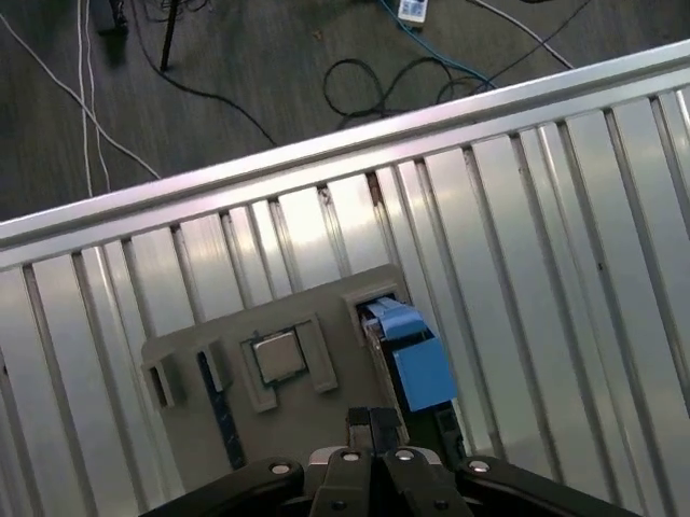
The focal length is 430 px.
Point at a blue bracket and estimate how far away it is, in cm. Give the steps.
Position in the image: (425, 374)
Opposite edges: (395, 359), (437, 337)
Size in the image = sqrt((437 - 395)**2 + (359 - 337)**2) = 47 px
True size ~ 2.0 cm
Depth = focal length * true size / size in the image = 430 * 2.0 / 47 = 18.3 cm
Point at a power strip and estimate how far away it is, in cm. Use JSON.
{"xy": [413, 16], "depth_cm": 118.7}
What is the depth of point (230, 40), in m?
1.193
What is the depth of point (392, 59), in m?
1.200
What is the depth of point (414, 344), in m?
0.178
